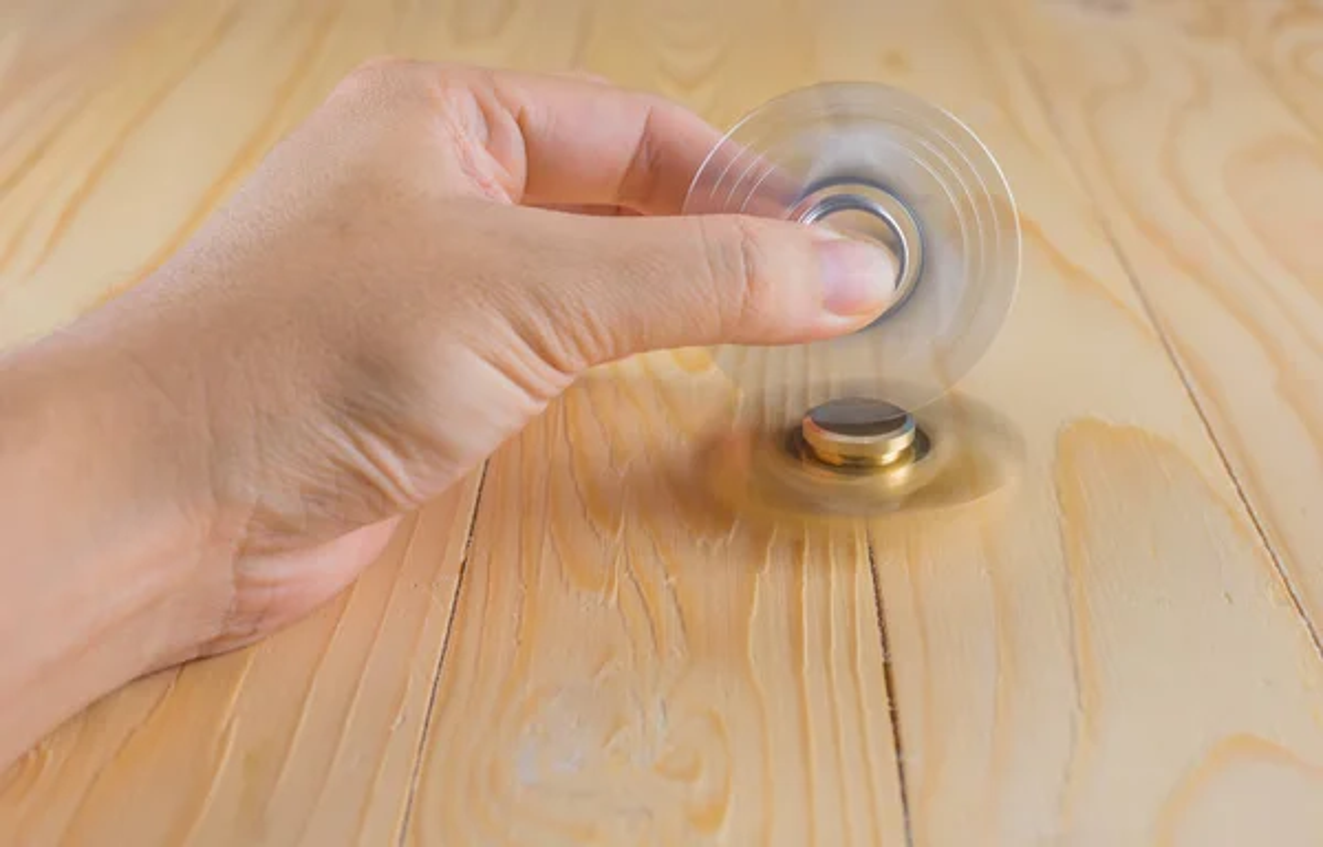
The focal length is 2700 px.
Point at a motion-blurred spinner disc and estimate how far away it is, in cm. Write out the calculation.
Location: (894, 208)
Edges: (805, 89), (947, 389)
Span in pixels = sqrt((947 - 805)^2 + (389 - 89)^2) = 332 px
Real span: about 6.0 cm
Distance = focal length * real span / span in pixels = 2700 * 6.0 / 332 = 48.8 cm
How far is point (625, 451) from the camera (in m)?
0.52
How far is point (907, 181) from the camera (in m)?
0.49
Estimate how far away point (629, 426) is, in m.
0.52
